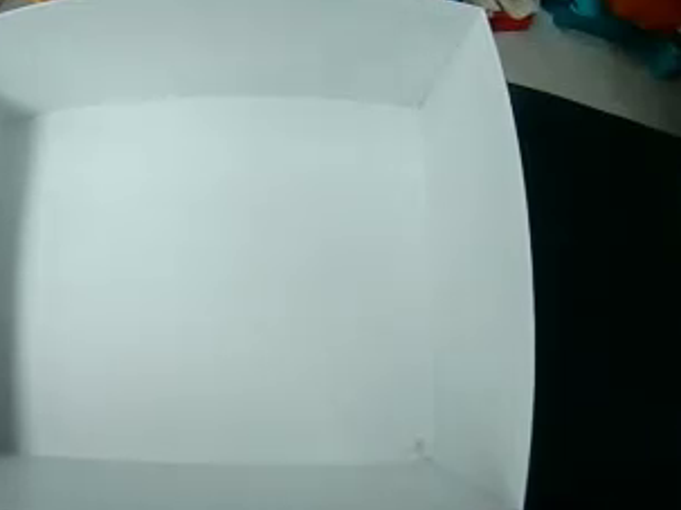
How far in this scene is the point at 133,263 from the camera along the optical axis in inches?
12.96

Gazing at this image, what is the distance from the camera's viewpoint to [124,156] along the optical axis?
13.62 inches

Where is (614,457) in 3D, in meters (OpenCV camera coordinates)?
(0.269, 0.169, 0.368)

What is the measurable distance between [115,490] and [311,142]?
0.942 ft

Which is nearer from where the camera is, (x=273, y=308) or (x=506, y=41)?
(x=273, y=308)

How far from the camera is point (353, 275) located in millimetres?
355

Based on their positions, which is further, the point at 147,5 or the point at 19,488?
the point at 147,5

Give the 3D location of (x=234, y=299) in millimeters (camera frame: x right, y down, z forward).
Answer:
(-76, 32, 336)

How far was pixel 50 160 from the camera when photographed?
1.101ft

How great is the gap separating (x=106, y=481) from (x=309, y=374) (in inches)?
6.30

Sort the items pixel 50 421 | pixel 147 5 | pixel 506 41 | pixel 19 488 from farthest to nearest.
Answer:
pixel 506 41 > pixel 50 421 > pixel 147 5 > pixel 19 488

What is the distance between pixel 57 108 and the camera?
0.344 m

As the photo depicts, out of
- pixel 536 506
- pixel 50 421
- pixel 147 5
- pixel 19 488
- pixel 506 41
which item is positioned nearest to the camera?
pixel 19 488

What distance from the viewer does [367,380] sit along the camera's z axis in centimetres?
34.0

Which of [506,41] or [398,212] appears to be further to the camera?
[506,41]

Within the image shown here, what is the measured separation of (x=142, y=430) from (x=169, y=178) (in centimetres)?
19.2

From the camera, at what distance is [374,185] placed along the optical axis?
14.72 inches

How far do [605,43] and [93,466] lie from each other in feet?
6.588

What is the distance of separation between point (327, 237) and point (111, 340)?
0.583ft

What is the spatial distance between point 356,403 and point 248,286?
0.116 meters

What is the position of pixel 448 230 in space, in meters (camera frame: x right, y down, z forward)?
(0.076, -0.019, 0.332)

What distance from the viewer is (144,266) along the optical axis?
1.083 feet

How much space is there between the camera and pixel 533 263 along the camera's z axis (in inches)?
15.28
